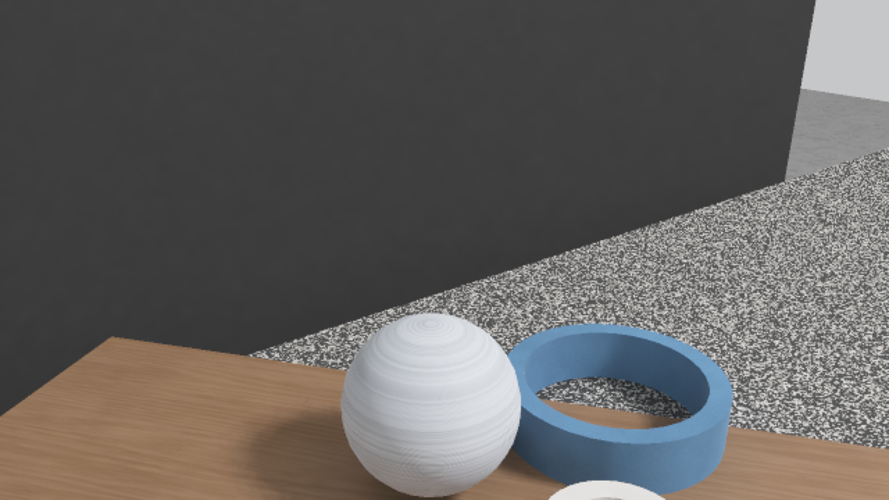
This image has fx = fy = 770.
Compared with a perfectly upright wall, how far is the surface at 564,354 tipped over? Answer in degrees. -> ~0°
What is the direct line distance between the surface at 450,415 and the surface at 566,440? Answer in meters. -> ~0.057 m
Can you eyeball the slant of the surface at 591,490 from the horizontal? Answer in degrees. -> ~1°
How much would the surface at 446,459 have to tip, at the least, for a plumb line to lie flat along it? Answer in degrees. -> ~0°
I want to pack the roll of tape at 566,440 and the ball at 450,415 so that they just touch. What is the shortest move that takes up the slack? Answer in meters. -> ~0.005 m
